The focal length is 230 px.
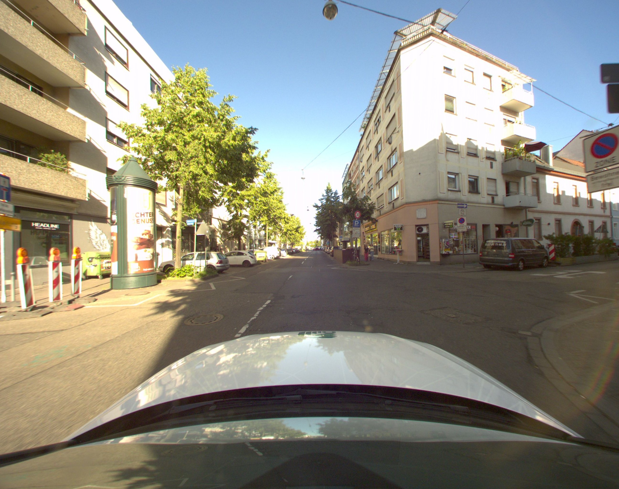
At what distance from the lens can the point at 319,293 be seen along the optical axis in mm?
7955

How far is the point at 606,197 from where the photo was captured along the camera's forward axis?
89.4 feet

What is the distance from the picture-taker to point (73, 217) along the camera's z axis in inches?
470

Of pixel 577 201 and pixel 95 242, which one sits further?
pixel 577 201

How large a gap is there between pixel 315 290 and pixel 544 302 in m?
6.52

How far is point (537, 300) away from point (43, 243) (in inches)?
833

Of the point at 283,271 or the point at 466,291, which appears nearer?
the point at 466,291

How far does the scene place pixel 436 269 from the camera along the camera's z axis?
14.4 m

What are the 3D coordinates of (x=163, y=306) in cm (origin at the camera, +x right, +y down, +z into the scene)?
(-412, 171, 633)

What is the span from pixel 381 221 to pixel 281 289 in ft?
57.4

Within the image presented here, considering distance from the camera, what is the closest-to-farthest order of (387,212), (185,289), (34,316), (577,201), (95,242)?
(34,316) → (185,289) → (95,242) → (387,212) → (577,201)

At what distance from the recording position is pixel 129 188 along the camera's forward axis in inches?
358

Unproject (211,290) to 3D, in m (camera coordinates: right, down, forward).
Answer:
(-3.93, 1.79, 8.86)

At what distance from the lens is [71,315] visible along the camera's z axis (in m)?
5.73

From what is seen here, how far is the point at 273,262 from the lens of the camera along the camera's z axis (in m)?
27.6

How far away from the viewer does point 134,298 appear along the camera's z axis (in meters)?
7.61

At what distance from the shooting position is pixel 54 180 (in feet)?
33.9

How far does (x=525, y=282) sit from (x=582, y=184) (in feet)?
21.7

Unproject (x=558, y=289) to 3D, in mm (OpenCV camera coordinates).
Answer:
(8278, 1540, 7848)

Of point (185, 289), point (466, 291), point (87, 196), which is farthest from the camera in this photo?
point (87, 196)

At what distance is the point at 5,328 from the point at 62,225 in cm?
894

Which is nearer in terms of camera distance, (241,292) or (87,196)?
(241,292)

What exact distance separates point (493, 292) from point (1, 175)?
17.9m
